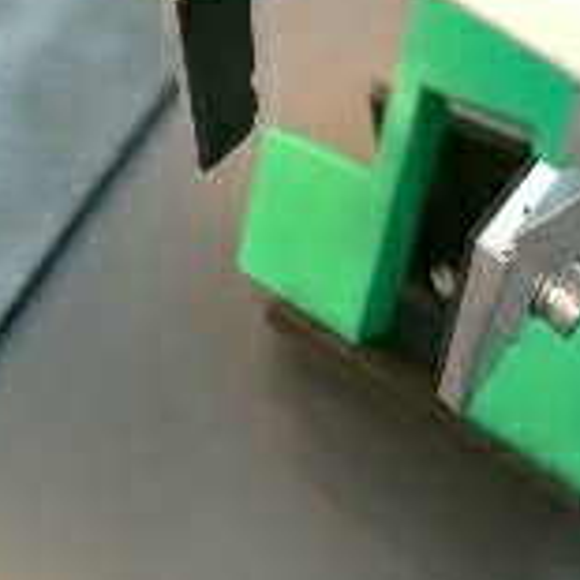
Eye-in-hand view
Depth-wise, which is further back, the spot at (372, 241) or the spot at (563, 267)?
The spot at (372, 241).
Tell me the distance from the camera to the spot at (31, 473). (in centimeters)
26.8 centimeters.
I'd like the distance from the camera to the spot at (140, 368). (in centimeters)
27.8 centimeters.
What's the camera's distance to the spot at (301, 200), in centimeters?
22.8 centimeters.
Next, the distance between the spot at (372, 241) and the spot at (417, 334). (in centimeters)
4.5 centimeters.
